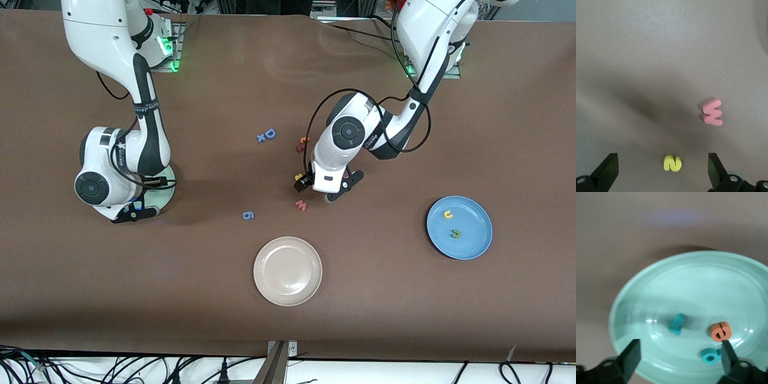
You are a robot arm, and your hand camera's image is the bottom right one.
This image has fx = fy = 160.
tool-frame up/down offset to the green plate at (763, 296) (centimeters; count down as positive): -5.1
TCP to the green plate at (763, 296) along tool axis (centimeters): 0.8
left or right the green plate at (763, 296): right
